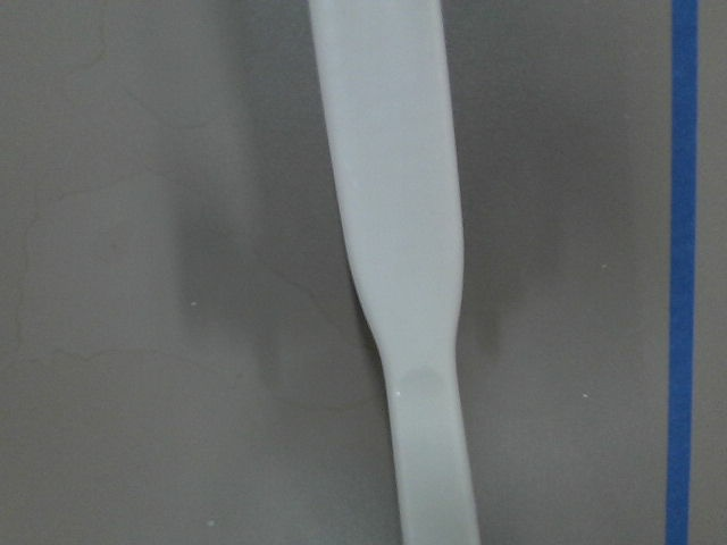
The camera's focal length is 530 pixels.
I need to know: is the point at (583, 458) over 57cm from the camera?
Nope.
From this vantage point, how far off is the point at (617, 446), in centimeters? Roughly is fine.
Relative to the camera, the point at (617, 446) sits at a depth of 23cm.
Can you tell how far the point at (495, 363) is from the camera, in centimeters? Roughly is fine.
The point at (495, 363) lies at roughly 22cm from the camera.
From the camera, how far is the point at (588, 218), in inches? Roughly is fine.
The point at (588, 218) appears at a camera distance of 8in.
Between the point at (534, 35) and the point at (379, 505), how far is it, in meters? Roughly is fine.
In the real scene, the point at (379, 505) and the point at (534, 35) are separated by 0.21m, point to point.
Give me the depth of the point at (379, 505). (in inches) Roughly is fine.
The point at (379, 505) appears at a camera distance of 9in.
